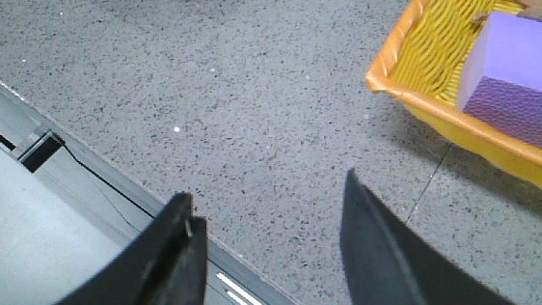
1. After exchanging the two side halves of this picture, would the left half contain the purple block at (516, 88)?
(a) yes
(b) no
(a) yes
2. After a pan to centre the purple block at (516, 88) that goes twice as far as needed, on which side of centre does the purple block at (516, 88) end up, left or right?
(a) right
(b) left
(b) left
